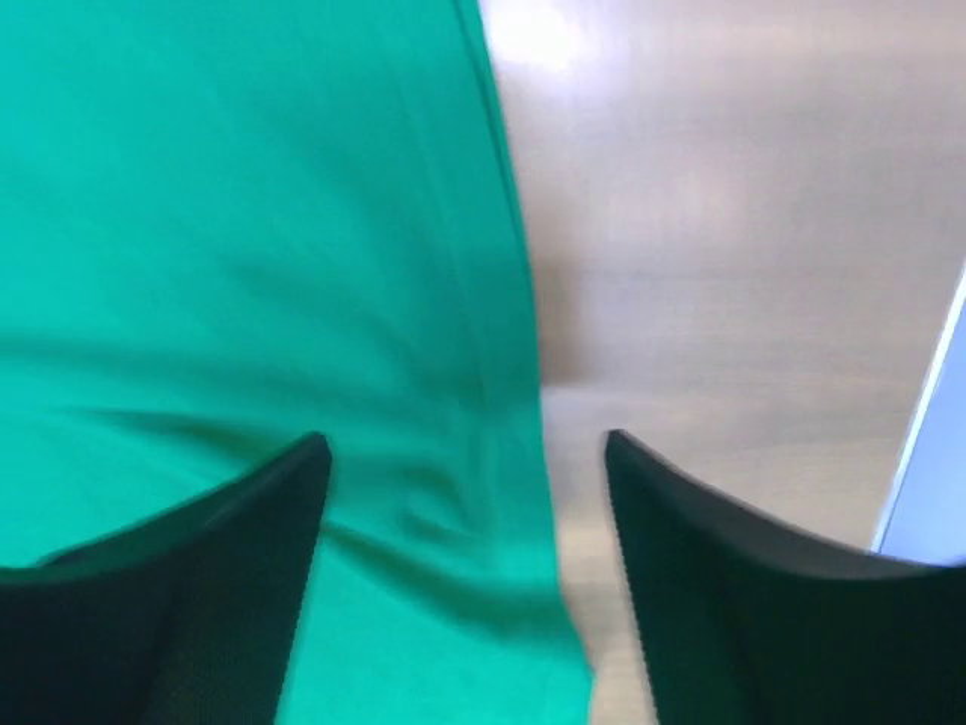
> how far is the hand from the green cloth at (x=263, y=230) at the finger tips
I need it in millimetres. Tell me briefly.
Straight-line range from the fingertips to the green cloth at (x=263, y=230): 85mm.
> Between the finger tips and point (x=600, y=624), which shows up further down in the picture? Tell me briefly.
Point (x=600, y=624) is further down in the picture.
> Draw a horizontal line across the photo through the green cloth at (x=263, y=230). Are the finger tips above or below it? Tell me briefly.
In the photo, the finger tips are below the green cloth at (x=263, y=230).
